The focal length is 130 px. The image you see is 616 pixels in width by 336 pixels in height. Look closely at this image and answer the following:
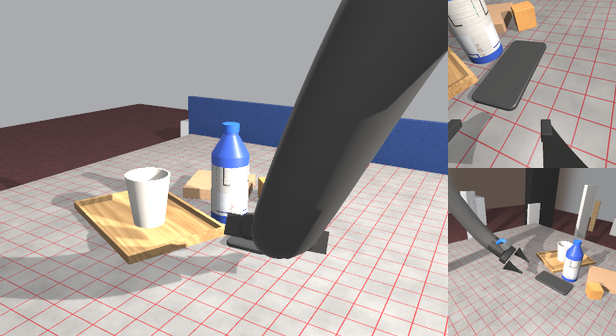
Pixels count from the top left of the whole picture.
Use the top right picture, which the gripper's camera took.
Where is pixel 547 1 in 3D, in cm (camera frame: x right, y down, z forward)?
(4.7, -25.3, 40.8)

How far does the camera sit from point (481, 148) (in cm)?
15.5

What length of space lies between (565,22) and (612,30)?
10.3cm

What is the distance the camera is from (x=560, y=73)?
8.21 inches

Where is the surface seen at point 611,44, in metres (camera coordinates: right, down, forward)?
(0.143, -0.069, 0.231)

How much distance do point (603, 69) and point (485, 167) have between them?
7.80 inches

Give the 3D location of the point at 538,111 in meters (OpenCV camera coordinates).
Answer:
(0.008, 0.036, 0.172)

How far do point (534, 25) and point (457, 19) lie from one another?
6.53 inches

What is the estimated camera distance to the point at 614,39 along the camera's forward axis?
0.783ft

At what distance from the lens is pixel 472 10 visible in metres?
0.194

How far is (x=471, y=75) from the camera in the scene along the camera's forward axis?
0.218 meters

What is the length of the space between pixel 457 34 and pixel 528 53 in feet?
0.371

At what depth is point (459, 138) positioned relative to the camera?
0.168 m

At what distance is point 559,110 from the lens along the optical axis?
0.549 feet

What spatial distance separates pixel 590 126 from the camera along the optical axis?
148mm

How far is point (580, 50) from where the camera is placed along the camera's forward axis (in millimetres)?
236
